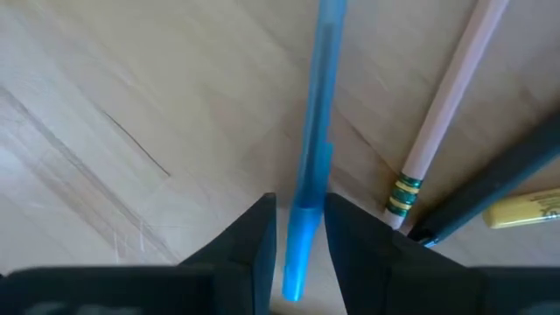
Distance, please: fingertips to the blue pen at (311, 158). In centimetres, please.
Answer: That's about 2.2 centimetres.
